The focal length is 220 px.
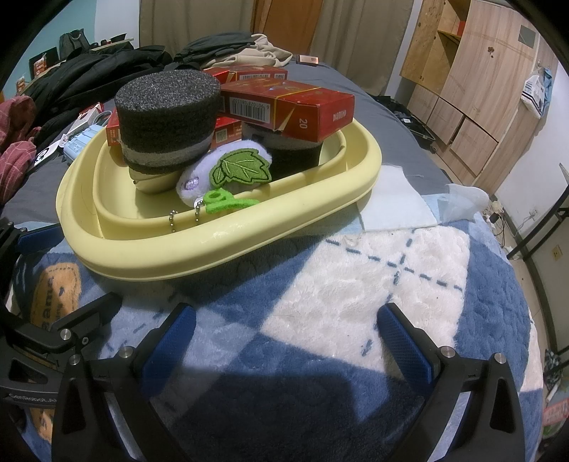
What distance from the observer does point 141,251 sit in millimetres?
84

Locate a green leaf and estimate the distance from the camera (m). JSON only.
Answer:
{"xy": [231, 167], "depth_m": 0.121}

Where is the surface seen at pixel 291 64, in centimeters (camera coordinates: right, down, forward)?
(1.5, -48.5, 46.0)

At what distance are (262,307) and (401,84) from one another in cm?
237.5

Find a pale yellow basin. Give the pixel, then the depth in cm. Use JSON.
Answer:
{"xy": [228, 245], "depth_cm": 10.0}

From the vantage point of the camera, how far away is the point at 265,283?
0.409 ft

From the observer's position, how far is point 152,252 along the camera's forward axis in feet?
0.28

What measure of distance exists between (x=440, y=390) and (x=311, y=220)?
0.340 feet

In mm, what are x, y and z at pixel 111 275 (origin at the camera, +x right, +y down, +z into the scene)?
(-87, 17, 85)

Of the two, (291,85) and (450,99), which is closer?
(291,85)

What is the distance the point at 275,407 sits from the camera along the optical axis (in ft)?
0.28

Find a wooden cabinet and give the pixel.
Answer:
(473, 89)

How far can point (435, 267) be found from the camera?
0.432 ft

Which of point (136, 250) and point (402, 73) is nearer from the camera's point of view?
point (136, 250)

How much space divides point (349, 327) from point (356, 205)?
9.4 centimetres

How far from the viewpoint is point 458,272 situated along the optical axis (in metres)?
0.13

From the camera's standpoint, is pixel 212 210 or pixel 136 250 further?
pixel 212 210

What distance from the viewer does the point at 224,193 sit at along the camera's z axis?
4.63 inches

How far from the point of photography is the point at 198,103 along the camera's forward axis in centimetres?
10.1

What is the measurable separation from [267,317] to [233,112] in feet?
0.42
